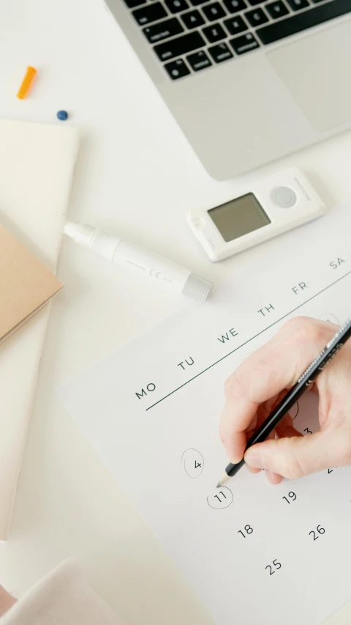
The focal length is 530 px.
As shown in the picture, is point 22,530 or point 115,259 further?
point 115,259

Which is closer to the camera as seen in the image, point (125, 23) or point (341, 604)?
point (341, 604)

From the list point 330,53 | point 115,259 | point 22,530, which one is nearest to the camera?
point 22,530

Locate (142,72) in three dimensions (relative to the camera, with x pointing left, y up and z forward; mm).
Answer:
(35, 253, 557)

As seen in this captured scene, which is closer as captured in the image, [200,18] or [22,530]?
[22,530]

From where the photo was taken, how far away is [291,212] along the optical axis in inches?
19.5

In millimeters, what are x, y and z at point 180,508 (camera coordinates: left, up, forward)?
(-4, -150, 403)

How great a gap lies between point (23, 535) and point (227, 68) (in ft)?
1.55

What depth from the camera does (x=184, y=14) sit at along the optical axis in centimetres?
54

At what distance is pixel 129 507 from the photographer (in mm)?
406

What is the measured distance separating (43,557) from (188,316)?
0.73 feet

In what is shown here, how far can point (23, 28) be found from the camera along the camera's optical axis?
0.56 metres

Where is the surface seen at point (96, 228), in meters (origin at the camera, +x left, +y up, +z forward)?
(0.07, 0.08, 0.48)

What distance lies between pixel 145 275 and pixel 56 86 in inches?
9.1

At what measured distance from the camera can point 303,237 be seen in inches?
19.9

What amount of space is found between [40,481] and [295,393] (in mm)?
206

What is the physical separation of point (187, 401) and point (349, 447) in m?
0.13

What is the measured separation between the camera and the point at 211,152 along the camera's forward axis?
51 cm

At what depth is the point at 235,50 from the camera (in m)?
0.54

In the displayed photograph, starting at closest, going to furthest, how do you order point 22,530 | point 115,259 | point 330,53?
point 22,530 → point 115,259 → point 330,53

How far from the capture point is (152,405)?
430 mm

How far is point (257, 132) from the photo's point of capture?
52 cm

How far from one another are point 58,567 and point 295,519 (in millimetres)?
183
